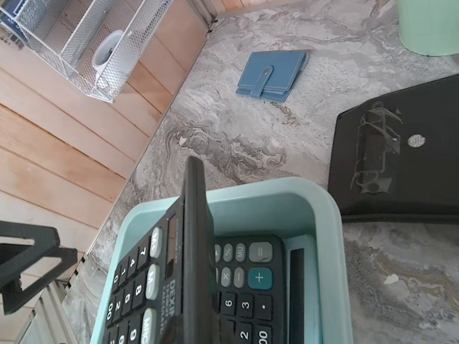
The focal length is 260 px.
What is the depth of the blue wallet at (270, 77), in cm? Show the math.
True size ≈ 8.0 cm
Edge pixels: (267, 99), (276, 51)
Size in the image = √((276 − 267)² + (99 − 51)²) = 49 px
Depth = focal length × true size / size in the image = 260 × 8.0 / 49 = 42.4 cm
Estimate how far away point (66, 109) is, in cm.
54.3
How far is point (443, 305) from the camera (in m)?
0.222
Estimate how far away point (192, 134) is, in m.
0.526
